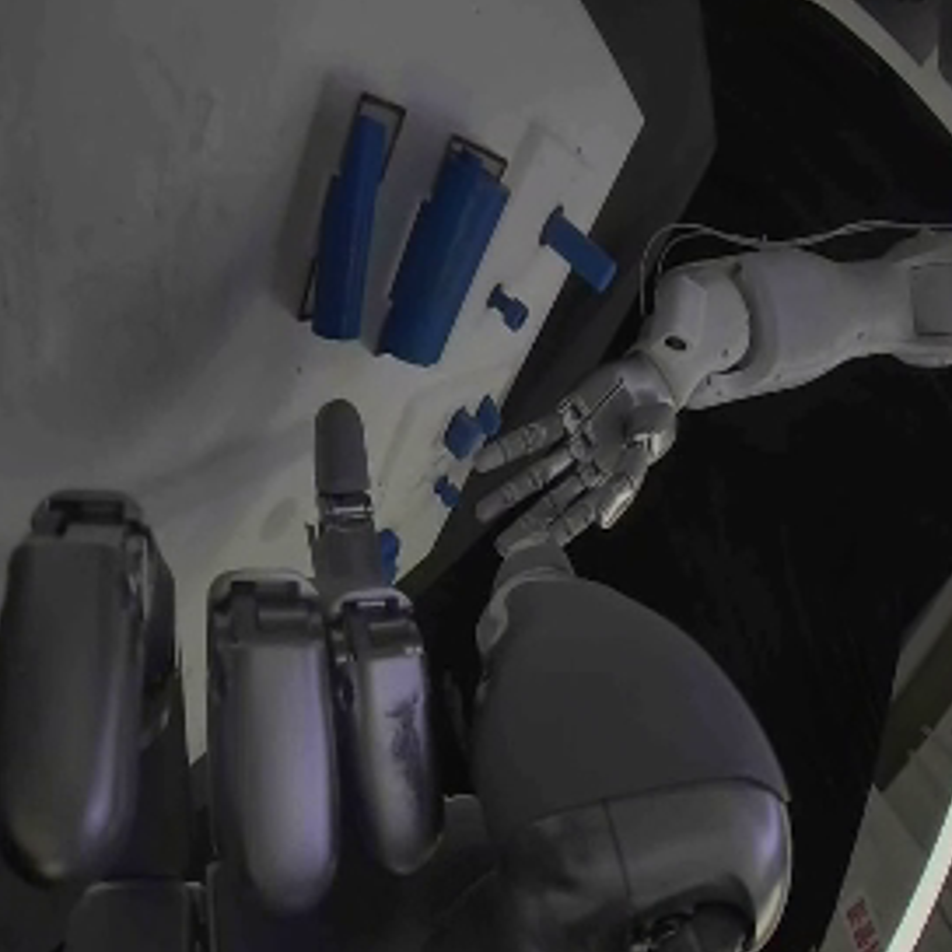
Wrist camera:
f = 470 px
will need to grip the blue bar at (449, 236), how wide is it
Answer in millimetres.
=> My estimate is 24 mm.
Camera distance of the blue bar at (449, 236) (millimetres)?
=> Looks like 141 mm.
